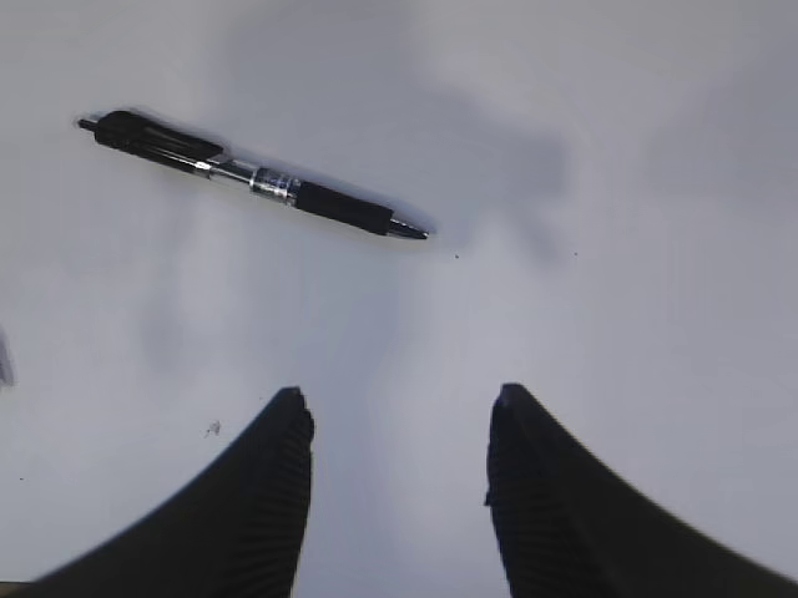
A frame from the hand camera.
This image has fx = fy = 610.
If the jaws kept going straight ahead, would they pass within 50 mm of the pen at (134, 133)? No
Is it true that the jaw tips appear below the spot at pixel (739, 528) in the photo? No.
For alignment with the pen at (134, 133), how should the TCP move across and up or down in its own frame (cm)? You'd move 10.1 cm left and 2.3 cm up.
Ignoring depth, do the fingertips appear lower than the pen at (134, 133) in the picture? Yes.
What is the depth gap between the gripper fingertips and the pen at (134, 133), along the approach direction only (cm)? 15.0 cm from the fingertips.
